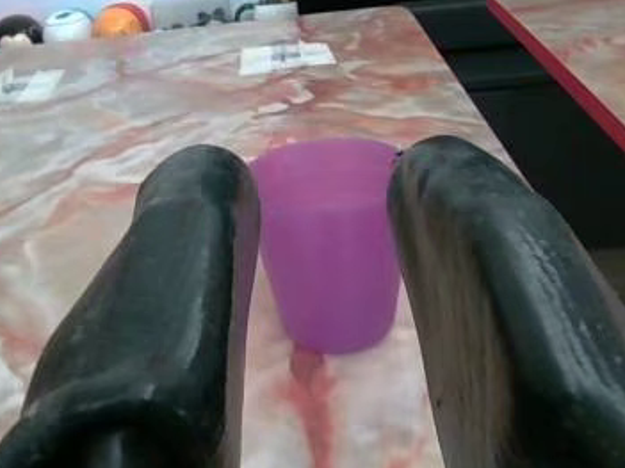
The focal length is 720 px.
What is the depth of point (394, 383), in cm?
30.0
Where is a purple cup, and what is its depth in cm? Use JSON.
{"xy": [324, 228], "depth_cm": 27.6}
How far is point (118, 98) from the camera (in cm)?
67.9
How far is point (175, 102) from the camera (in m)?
0.657
